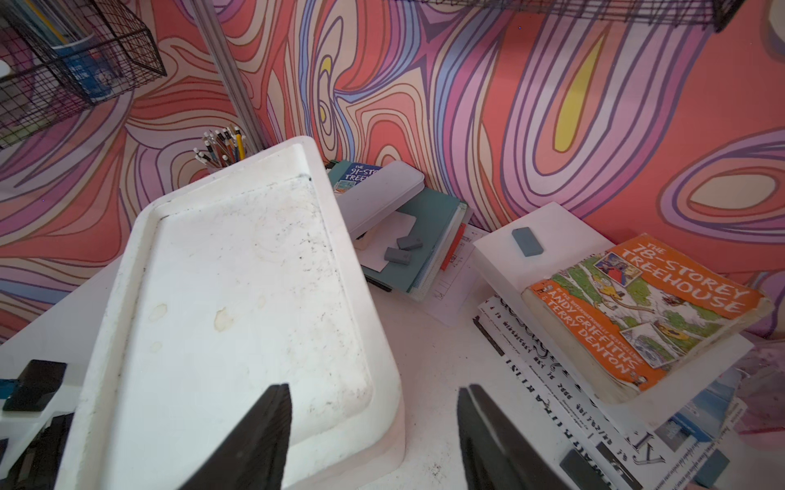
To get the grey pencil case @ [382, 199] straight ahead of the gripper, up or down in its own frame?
Move the gripper down.

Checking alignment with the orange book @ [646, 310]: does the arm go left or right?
Right.

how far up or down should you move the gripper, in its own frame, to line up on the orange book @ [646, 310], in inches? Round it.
Shift 4 inches down.

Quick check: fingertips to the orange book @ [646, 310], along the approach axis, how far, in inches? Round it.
The orange book @ [646, 310] is 7 inches ahead.

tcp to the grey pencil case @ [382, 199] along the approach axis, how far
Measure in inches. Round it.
The grey pencil case @ [382, 199]: 17 inches.

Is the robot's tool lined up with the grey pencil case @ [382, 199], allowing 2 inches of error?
nope

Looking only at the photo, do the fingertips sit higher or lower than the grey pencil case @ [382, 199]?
In the photo, the fingertips appear lower than the grey pencil case @ [382, 199].

